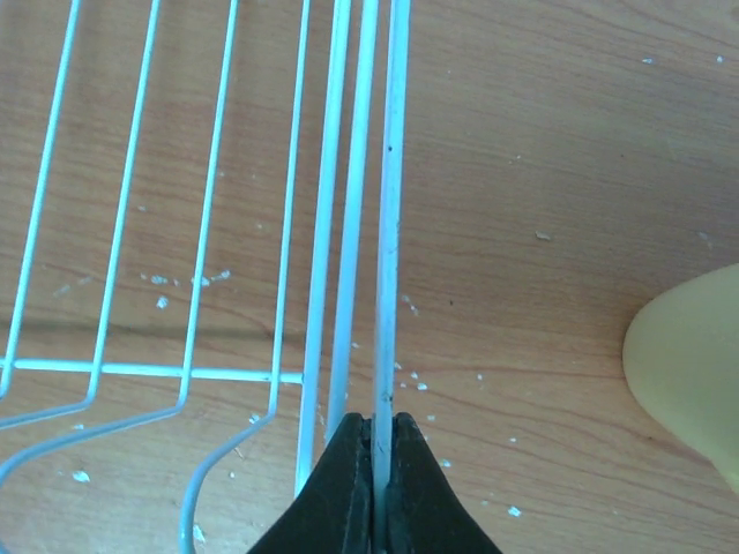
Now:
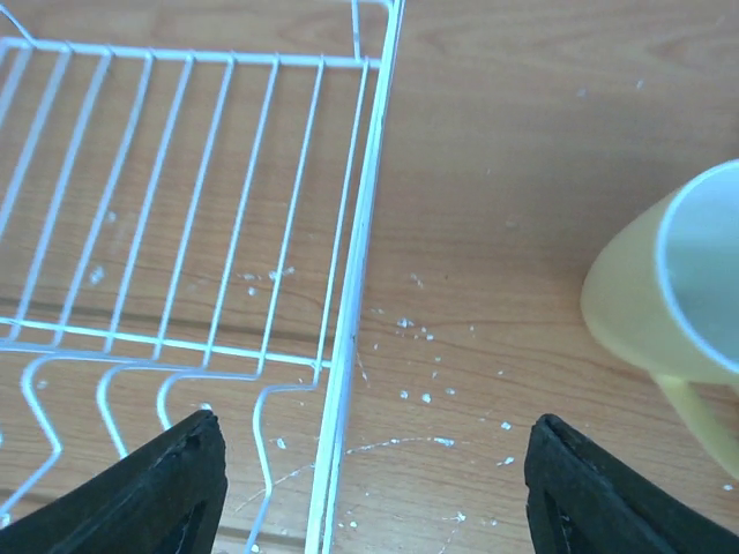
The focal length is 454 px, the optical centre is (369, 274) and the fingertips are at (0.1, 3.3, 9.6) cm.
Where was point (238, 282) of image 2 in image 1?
[139, 286]
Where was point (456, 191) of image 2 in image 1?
[473, 178]
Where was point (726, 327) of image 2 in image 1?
out of view
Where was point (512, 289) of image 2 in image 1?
[536, 325]
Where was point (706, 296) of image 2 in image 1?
out of view
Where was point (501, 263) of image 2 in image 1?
[526, 288]
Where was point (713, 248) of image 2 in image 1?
out of view
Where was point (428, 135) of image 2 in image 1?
[440, 91]
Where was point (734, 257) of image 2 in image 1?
out of view
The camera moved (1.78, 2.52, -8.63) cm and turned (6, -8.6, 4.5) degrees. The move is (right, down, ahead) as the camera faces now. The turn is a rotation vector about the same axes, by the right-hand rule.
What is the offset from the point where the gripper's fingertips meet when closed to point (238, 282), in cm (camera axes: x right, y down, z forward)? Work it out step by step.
Same point in image 1: (139, 286)
Lens distortion: small
Corrected for the turn = (139, 286) rotated by (-6, 8.6, -4.5) degrees = (221, 346)
Shift in y = 346 - 282 = 64 px
Pixels from centre = 346 - 274 = 72 px
Depth = (focal length × move down - pixels from centre × move ahead) / shift = (454 × 2.52 - 72 × (-8.63)) / 64 = (1144.08 - (-621.36)) / 64 = 1765.44 / 64 = 27.6 cm
Right of the camera = (x - centre x) × depth / focal length = (238 - 369) × 27.6 / 454 = -8.0 cm
Down from the camera = (y - centre y) × depth / focal length = (282 - 274) × 27.6 / 454 = 0.5 cm
Offset = (right, down, depth) - fingertips = (-8.0, 0.5, 27.6) - (0.1, 3.3, 9.6) = (-8.1, -2.8, 18.0) cm
Between the fingers? no
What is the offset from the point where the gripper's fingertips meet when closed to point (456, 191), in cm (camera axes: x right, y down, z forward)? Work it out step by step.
Same point in image 1: (473, 178)
Lens distortion: small
Corrected for the turn = (473, 178) rotated by (-6, 8.6, -4.5) degrees = (539, 213)
Shift in x = 539 - 456 = 83 px
Pixels from centre = 539 - 369 = 170 px
Depth = (focal length × move right - pixels from centre × move ahead) / shift = (454 × 1.78 - 170 × (-8.63)) / 83 = (808.12 - (-1467.1)) / 83 = 2275.22 / 83 = 27.4 cm
Right of the camera = (x - centre x) × depth / focal length = (456 - 369) × 27.4 / 454 = 5.3 cm
Down from the camera = (y - centre y) × depth / focal length = (191 - 274) × 27.4 / 454 = -5.0 cm
Offset = (right, down, depth) - fingertips = (5.3, -5.0, 27.4) - (0.1, 3.3, 9.6) = (5.2, -8.3, 17.8) cm
Between the fingers? no
